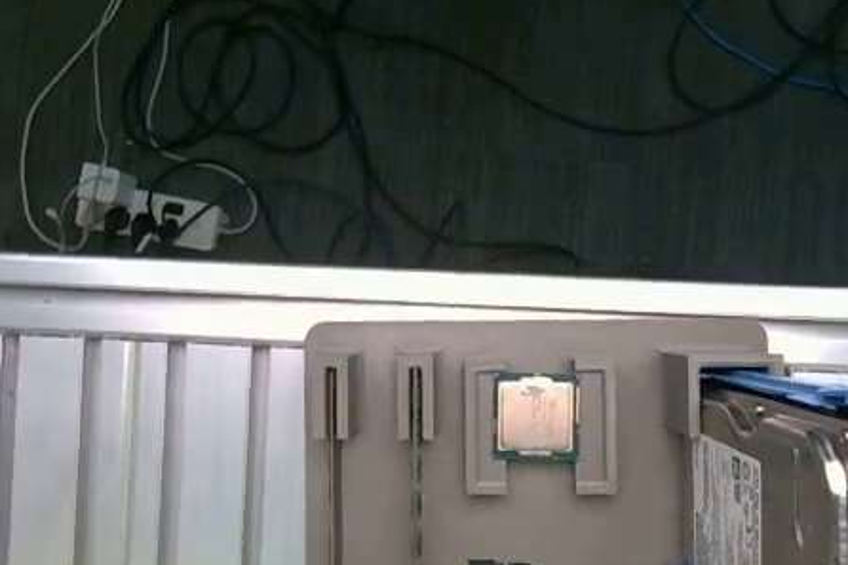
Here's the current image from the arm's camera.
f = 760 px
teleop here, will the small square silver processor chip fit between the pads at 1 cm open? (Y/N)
N
